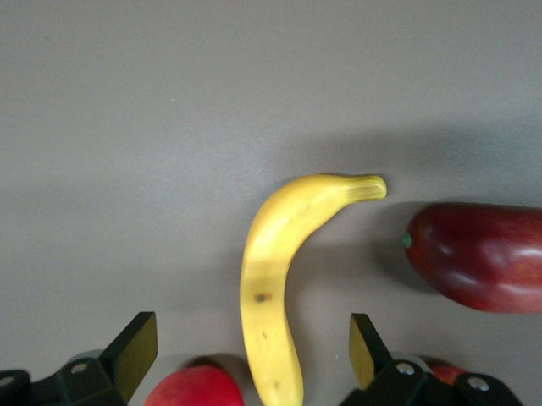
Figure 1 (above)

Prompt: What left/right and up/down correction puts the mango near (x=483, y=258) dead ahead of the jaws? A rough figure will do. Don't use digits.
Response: right: twelve centimetres, up: three centimetres

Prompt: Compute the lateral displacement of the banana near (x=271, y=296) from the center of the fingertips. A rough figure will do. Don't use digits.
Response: right: one centimetre

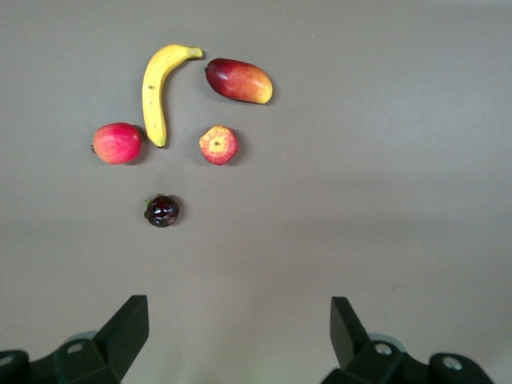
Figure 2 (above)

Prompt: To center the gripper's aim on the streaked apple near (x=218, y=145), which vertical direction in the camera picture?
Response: up

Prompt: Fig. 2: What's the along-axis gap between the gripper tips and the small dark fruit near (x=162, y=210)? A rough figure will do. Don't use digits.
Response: forty-one centimetres

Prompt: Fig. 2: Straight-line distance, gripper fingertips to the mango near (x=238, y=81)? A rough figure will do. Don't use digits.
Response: forty-four centimetres

